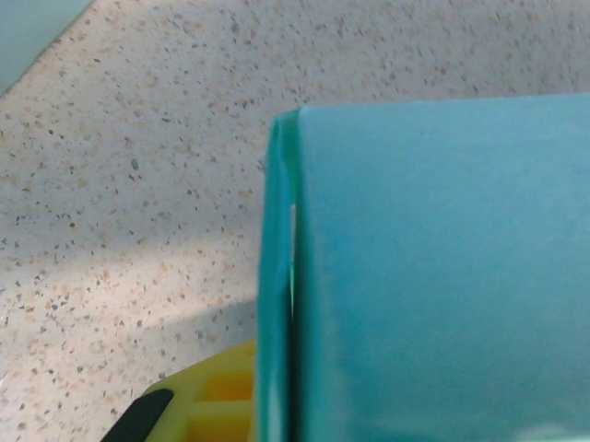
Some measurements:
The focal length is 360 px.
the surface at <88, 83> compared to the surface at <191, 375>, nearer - The surface at <191, 375>.
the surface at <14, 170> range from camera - 17 centimetres.
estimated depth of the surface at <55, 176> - 17 centimetres.
